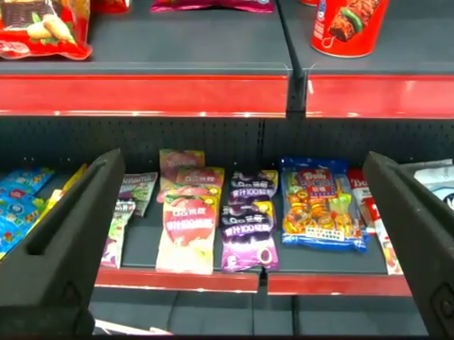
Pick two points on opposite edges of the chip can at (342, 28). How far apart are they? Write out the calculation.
Physical size: about 6.2 cm
Edge pixels: (314, 28), (379, 28)
Size in pixels = 379 - 314 = 65 px
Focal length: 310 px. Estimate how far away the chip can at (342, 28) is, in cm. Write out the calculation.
Depth = focal length * physical size / size in pixels = 310 * 6.2 / 65 = 29.6 cm
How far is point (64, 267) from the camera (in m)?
0.08
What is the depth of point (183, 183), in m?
0.72
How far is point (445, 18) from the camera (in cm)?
37.4
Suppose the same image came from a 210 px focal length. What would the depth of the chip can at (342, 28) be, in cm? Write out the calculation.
Depth = focal length * physical size / size in pixels = 210 * 6.2 / 65 = 20.0 cm
